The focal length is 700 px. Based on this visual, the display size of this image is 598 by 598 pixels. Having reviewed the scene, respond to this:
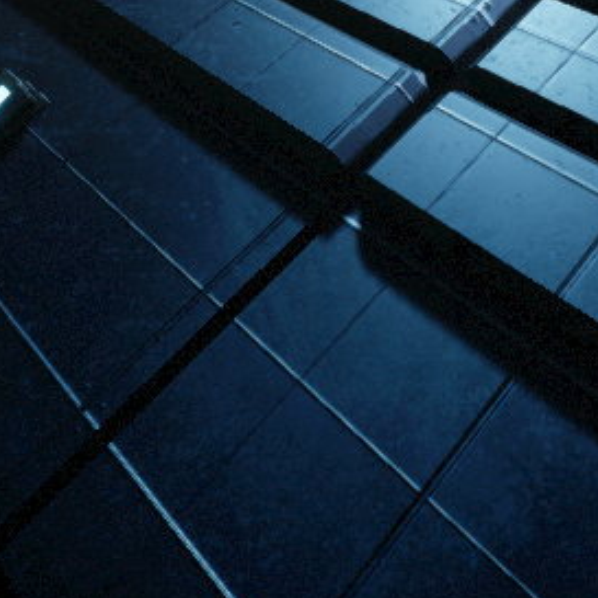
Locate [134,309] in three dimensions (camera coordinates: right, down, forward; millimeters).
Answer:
(-817, 19, 3864)

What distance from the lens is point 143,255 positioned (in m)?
4.02

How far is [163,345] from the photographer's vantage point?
3713 millimetres

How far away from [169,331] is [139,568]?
1017 millimetres

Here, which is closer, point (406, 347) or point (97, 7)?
point (406, 347)

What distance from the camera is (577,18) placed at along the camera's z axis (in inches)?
142

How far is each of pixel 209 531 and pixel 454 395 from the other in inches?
44.8

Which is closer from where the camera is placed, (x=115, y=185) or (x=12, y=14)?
(x=115, y=185)

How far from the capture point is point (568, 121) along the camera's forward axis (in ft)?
11.1

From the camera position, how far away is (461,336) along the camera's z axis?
10.6 feet

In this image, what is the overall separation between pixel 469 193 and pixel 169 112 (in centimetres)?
215

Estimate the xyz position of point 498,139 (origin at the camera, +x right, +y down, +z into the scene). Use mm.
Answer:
(1013, -805, 3402)

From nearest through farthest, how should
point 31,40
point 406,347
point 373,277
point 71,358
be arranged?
1. point 406,347
2. point 373,277
3. point 71,358
4. point 31,40

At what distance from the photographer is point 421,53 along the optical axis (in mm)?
3908

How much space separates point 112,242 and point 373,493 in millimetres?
2028

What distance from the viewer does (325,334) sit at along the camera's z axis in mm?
3464

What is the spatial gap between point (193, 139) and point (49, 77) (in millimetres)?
1431

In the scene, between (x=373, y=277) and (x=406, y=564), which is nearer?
(x=406, y=564)

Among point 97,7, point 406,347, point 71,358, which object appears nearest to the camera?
point 406,347

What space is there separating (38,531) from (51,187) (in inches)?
77.2

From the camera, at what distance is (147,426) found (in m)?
3.54

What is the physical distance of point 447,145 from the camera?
3479 mm

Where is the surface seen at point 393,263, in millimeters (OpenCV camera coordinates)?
(474, -182, 3516)
